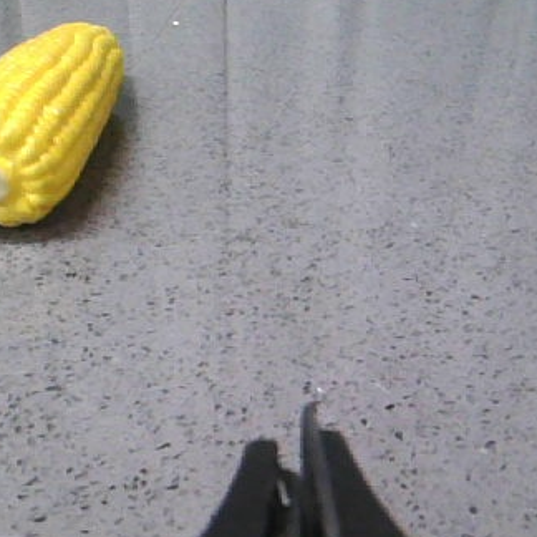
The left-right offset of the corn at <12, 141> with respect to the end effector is 9.6 cm to the left.
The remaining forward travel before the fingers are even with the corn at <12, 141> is 17.7 cm.
